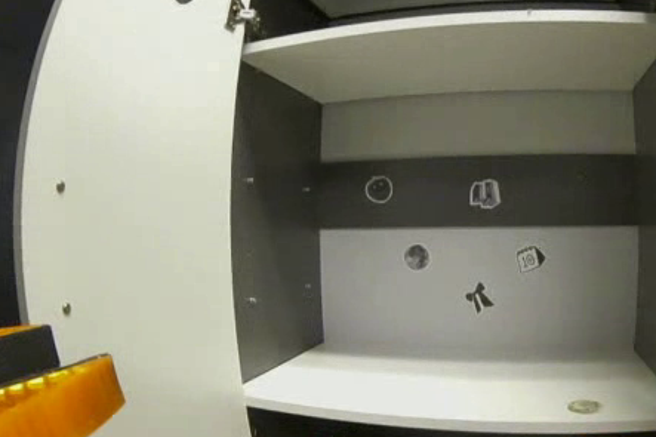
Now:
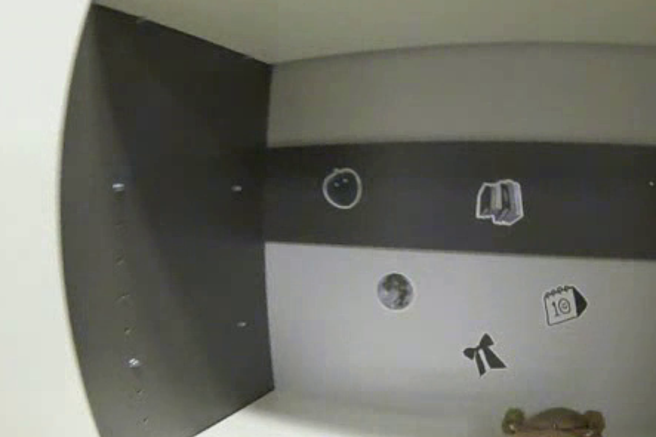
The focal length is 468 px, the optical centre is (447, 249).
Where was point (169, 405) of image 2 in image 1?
[267, 345]
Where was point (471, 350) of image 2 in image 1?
[470, 294]
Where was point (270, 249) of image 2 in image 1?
[323, 234]
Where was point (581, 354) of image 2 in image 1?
[543, 293]
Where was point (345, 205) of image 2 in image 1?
[381, 200]
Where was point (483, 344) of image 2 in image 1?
[478, 289]
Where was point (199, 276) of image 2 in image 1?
[286, 246]
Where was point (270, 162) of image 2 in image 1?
[324, 172]
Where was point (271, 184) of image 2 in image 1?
[326, 188]
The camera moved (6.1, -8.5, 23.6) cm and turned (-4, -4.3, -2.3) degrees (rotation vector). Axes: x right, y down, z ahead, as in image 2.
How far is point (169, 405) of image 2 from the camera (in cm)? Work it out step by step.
Same point in image 1: (267, 345)
Lens distortion: too large to triangulate
Depth by eye ~ 34.9 cm
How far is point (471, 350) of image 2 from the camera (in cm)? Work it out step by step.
Same point in image 1: (470, 294)
Lens distortion: too large to triangulate
Depth by eye ~ 45.7 cm
